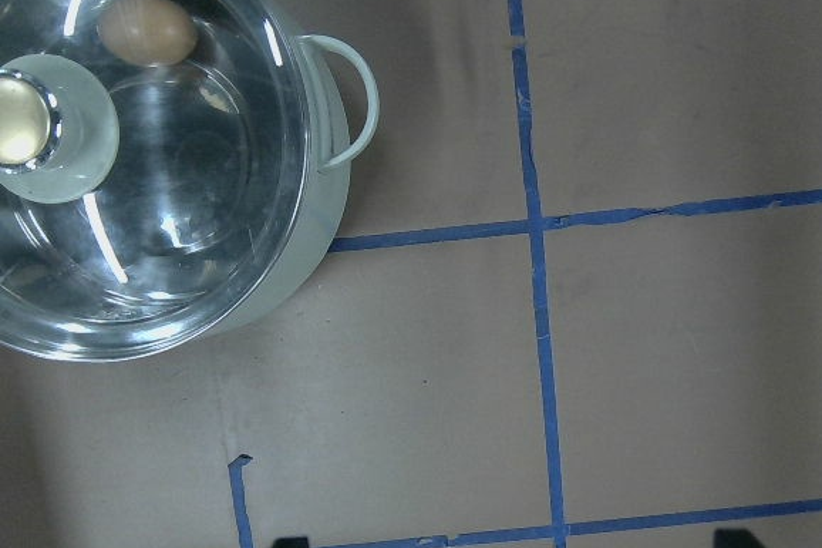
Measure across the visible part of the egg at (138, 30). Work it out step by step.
True span: about 6.0 cm
Edge pixels: (98, 30), (196, 30)
Apparent span = 196 - 98 = 98 px
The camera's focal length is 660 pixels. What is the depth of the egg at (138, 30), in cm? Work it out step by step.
Depth = focal length * true span / apparent span = 660 * 6.0 / 98 = 40.4 cm
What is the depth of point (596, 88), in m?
0.47
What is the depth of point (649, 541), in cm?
51.7
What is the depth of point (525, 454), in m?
0.51
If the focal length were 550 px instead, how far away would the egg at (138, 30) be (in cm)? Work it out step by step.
Depth = focal length * true span / apparent span = 550 * 6.0 / 98 = 33.7 cm
